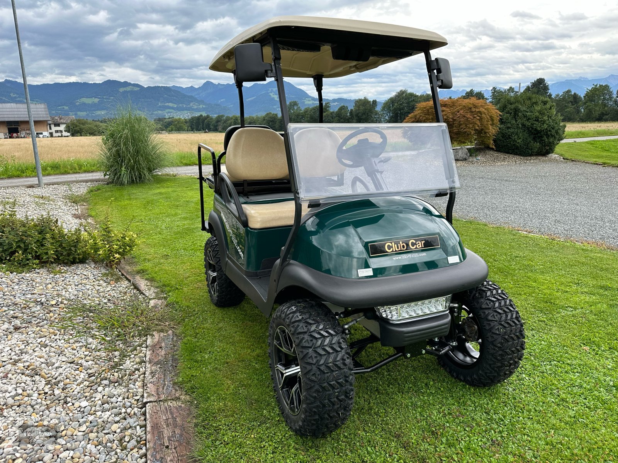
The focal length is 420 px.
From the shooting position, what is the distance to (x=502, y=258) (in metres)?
4.93

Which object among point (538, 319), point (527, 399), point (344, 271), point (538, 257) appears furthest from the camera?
point (538, 257)

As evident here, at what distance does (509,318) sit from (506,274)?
234 cm

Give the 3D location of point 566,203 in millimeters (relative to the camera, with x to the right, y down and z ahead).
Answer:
(5162, -562, 8430)

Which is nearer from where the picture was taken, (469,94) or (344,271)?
(344,271)

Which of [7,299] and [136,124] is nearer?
[7,299]

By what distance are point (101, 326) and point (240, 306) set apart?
113 centimetres

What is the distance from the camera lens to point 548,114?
52.3ft

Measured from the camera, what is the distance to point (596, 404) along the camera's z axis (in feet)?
7.82

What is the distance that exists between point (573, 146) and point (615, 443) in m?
19.8

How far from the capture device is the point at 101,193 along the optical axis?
1030 centimetres

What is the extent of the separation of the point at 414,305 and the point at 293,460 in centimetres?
95

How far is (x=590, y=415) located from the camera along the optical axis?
2297 millimetres

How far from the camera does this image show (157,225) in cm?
704

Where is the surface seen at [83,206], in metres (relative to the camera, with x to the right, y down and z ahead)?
(-4.84, -0.53, 9.00)

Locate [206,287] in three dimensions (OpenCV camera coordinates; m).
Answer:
(-1.04, 0.57, 4.27)

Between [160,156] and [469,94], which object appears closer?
[160,156]

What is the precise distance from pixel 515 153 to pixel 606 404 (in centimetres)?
1570

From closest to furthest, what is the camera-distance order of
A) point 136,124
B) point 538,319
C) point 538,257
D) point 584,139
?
point 538,319, point 538,257, point 136,124, point 584,139

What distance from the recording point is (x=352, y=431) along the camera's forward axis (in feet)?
7.23

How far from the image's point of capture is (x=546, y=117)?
15.7 m

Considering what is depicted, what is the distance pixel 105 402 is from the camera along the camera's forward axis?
2.42 metres

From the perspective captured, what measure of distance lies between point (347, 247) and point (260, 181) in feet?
6.01
